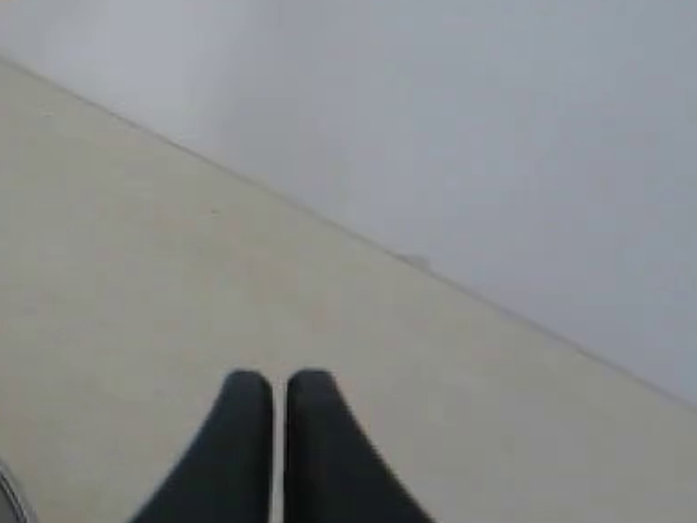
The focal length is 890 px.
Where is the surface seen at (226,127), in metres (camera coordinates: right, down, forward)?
(-0.093, -0.103, 0.670)

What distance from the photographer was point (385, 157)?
2.039 feet

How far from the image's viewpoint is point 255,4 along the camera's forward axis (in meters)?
0.596

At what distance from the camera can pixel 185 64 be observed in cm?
65.3

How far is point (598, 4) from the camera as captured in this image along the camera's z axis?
497 millimetres

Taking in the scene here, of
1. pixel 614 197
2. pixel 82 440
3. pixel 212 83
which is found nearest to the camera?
pixel 82 440

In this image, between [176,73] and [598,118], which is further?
[176,73]

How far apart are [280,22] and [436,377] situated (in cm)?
26.0

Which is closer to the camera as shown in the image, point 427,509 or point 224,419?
point 224,419

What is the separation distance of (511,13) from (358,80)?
4.62 inches

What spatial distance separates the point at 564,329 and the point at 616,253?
7.8 cm

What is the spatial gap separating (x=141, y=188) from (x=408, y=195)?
203mm

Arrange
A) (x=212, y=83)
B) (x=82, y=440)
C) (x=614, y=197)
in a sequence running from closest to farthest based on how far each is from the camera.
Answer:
1. (x=82, y=440)
2. (x=614, y=197)
3. (x=212, y=83)

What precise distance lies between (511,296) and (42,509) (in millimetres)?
345

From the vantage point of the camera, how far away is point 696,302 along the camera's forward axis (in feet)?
1.907

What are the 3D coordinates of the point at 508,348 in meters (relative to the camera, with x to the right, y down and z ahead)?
(0.110, 0.060, 0.632)

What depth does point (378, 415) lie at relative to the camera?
55.7 centimetres

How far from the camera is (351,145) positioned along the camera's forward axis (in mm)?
628

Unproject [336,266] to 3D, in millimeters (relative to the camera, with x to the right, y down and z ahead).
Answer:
(-9, 3, 654)

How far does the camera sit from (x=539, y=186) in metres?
0.583

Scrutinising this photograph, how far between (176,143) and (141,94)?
47 millimetres

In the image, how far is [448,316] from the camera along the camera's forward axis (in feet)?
2.110

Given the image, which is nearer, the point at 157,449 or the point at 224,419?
the point at 224,419
